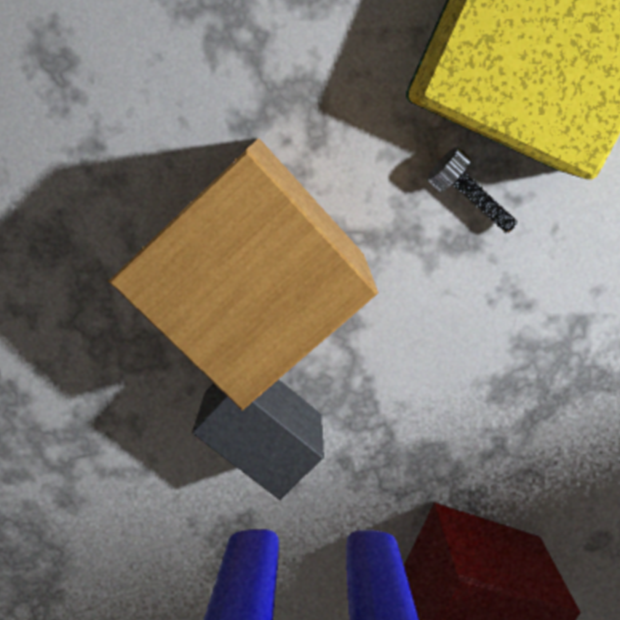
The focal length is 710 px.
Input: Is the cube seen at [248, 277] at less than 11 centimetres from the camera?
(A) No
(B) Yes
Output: (A)
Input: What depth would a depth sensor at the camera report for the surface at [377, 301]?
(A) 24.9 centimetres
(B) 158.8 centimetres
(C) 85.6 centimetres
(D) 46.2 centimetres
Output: (A)
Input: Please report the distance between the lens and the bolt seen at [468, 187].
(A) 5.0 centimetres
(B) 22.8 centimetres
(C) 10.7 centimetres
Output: (B)
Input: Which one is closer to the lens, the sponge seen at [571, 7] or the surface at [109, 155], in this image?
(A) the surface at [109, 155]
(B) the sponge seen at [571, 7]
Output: (B)
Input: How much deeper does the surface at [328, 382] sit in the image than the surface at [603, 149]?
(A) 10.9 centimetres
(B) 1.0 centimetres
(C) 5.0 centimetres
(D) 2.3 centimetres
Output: (C)
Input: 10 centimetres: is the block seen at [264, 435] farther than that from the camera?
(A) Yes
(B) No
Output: (A)
